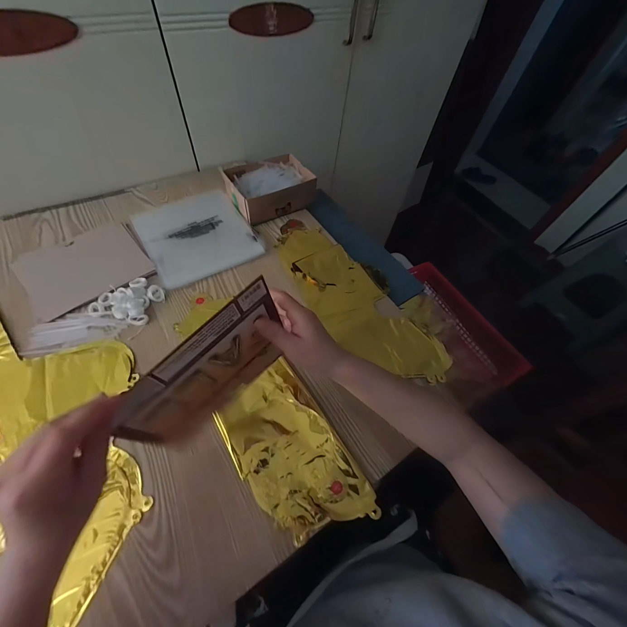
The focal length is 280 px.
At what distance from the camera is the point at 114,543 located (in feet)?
1.112

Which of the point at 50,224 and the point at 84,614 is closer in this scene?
the point at 84,614

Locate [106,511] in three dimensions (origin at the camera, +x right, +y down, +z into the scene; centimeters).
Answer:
(-25.7, 24.5, 34.9)

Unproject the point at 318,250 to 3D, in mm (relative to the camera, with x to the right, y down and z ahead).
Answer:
(10, -139, 618)

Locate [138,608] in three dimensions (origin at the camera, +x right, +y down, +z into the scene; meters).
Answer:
(-0.193, 0.326, 0.311)

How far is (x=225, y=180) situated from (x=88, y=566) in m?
0.677

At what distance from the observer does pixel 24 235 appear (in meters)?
0.572

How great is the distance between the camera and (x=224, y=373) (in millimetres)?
324

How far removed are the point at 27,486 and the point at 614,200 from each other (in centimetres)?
211.6

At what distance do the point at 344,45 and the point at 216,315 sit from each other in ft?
2.737

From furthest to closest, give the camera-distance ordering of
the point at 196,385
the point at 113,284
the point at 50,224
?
the point at 50,224, the point at 113,284, the point at 196,385

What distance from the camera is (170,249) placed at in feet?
1.892

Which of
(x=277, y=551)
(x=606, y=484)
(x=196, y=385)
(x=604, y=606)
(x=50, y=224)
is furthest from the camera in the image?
(x=606, y=484)

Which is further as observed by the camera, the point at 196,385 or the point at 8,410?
the point at 8,410

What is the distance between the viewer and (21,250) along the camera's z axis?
1.808 feet

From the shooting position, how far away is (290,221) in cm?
65.9

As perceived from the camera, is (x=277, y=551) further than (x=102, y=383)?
No

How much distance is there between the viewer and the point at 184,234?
0.605 meters

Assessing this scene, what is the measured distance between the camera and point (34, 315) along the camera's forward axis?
48.0 centimetres

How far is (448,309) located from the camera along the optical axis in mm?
1030

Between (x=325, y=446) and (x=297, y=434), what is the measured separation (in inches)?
1.76

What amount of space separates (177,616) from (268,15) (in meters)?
0.993

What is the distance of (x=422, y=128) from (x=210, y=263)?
1132 millimetres
